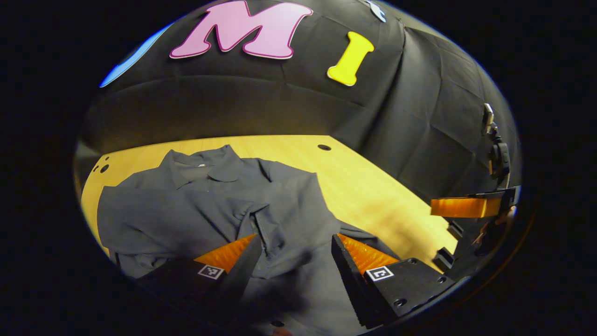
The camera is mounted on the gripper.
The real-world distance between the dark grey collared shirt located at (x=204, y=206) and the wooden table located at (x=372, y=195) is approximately 36.8 cm.
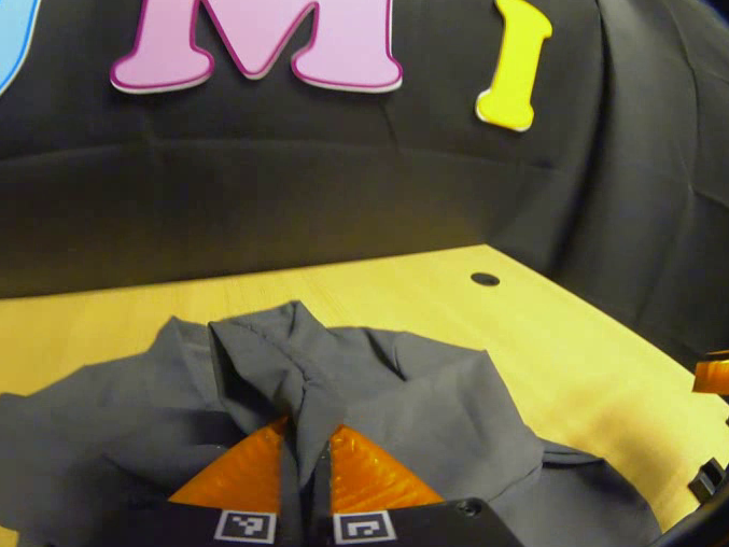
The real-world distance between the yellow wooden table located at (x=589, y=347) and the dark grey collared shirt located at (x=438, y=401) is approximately 29.5 cm.
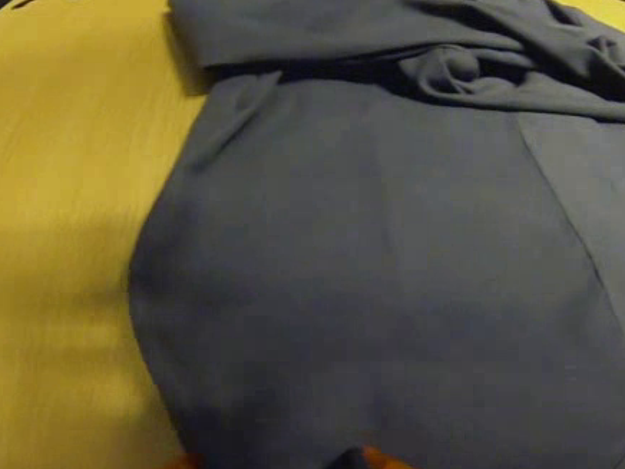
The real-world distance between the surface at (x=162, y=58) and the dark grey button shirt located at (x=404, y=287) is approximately 26.9 cm.
